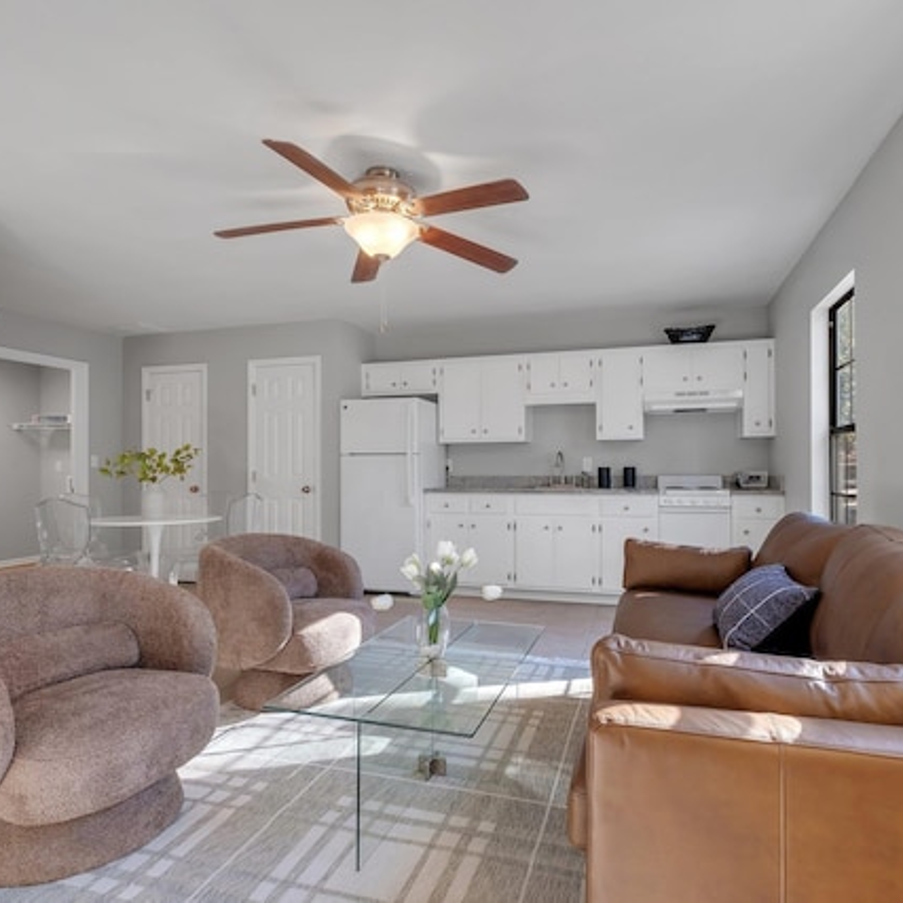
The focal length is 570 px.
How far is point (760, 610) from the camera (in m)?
1.979
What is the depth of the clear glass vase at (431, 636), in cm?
228.5
